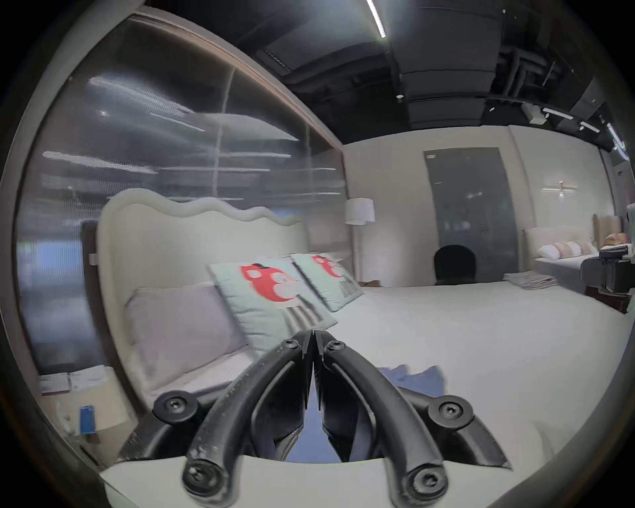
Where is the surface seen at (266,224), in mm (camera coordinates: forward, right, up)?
(1245, -352, 199)

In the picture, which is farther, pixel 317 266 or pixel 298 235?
pixel 298 235

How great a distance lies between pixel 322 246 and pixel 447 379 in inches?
73.14

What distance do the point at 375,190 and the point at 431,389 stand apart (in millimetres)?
2938

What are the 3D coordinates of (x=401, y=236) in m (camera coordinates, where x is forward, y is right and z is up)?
(2.671, 1.261, 0.252)

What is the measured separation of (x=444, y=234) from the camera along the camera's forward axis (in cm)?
238.3

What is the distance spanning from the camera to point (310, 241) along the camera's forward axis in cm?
170.6

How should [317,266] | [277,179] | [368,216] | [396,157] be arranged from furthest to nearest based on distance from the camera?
[396,157]
[368,216]
[277,179]
[317,266]

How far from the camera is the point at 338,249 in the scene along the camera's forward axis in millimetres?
2479

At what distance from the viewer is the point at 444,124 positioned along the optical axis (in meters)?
2.123

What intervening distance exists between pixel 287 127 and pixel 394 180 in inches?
72.36

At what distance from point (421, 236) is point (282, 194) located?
211.4cm

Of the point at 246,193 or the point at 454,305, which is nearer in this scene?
the point at 454,305

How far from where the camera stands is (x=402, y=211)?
264.6 centimetres

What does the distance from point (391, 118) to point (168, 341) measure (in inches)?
151.58

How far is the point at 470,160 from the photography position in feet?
6.787

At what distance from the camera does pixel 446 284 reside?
150.1 cm

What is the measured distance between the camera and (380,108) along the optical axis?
265.9 cm

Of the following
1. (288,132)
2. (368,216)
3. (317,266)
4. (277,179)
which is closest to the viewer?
(317,266)

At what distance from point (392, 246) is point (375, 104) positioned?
2692 millimetres

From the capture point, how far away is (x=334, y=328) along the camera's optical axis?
712mm

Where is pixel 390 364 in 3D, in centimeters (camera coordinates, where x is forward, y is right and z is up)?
(41.8, 19.0, -29.4)

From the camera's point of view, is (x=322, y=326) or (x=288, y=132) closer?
(x=322, y=326)
